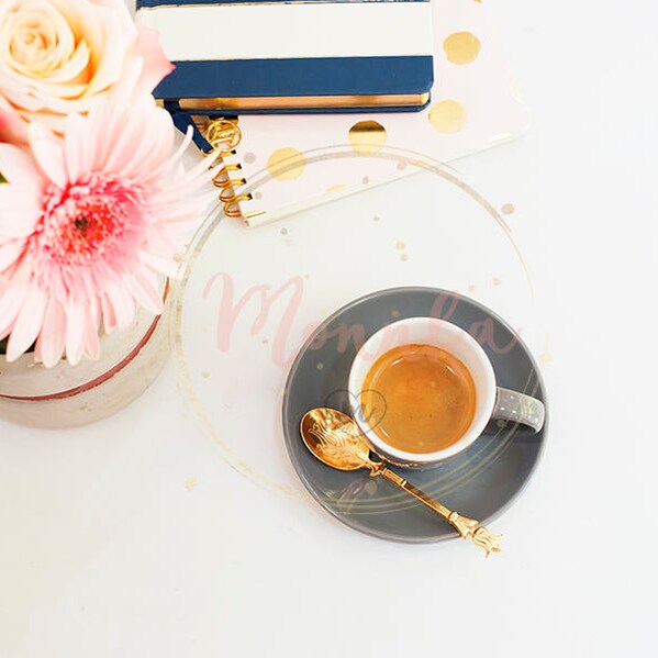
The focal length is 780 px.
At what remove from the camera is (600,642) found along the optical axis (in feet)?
1.79

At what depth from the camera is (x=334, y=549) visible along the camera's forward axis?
56 cm

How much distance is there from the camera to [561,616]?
0.55 meters

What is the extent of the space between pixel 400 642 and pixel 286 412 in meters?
0.18

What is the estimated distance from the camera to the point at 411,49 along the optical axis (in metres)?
0.61

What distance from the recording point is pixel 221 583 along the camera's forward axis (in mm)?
555

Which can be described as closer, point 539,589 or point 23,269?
point 23,269

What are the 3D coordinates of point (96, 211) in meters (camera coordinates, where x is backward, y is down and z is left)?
(-0.35, -0.05, 0.10)

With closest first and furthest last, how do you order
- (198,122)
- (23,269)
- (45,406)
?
1. (23,269)
2. (45,406)
3. (198,122)

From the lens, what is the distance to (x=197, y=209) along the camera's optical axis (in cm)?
37

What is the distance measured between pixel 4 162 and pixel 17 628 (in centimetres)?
37

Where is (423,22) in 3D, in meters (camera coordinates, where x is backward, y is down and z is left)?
(-0.62, -0.24, -0.07)

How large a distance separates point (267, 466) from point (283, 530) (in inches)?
1.9

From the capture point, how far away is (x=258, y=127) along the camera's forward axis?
625 mm

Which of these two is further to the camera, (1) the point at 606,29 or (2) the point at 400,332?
(1) the point at 606,29

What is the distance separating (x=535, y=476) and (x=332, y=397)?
6.3 inches

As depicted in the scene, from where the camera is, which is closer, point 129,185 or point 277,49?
point 129,185

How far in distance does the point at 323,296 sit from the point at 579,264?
0.21 m

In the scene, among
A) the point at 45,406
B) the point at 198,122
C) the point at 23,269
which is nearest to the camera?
the point at 23,269

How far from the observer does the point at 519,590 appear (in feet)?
1.82

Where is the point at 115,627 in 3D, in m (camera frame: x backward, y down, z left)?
(-0.55, 0.21, 0.15)

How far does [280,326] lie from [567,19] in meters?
0.37

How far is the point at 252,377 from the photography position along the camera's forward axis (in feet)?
1.96
